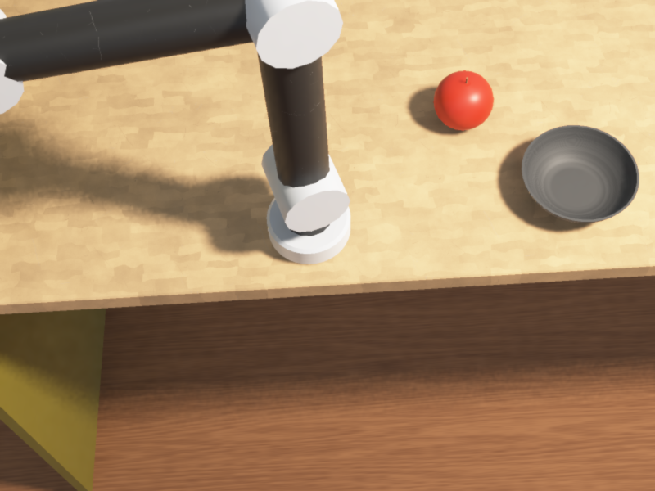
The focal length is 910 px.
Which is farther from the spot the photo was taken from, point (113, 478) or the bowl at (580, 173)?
point (113, 478)

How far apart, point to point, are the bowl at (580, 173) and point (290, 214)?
40.4 cm

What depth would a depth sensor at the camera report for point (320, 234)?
110.8 cm

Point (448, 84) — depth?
117.4 cm

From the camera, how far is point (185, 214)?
116.9 cm

